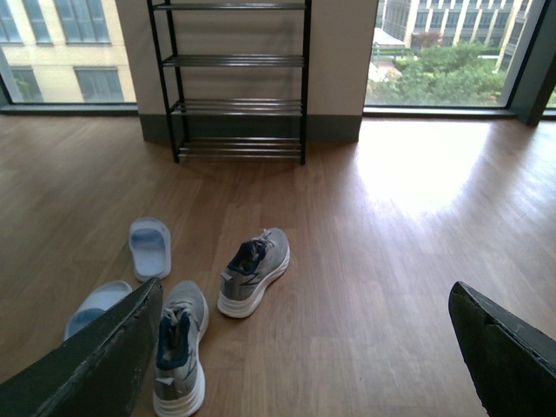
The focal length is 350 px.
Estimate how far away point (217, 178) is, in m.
1.211
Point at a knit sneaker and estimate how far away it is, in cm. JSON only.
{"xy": [261, 260], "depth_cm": 71.2}
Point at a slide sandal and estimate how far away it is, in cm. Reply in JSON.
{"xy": [149, 234], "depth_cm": 84.8}
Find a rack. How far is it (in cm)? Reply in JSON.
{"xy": [192, 145], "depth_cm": 144.9}
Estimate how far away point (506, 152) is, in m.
1.399
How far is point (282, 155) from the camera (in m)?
1.369
